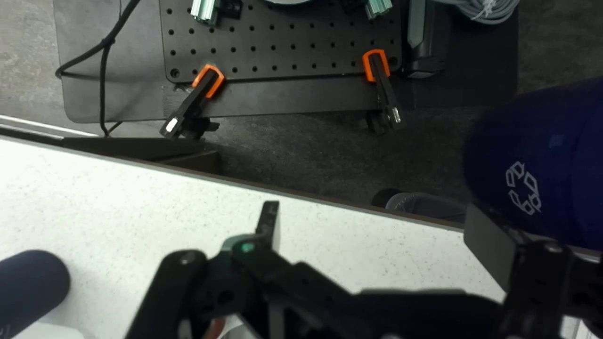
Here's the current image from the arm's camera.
Give the 3D distance separating point column 155, row 85 and point column 342, row 150.
Answer: Best guess: 92.3 cm.
Give the 3D distance separating point column 551, row 229 and point column 543, row 223.
Answer: Best guess: 3.3 cm.
Give the 3D distance separating point column 168, row 263 and point column 125, row 169.
Answer: Best guess: 32.0 cm.
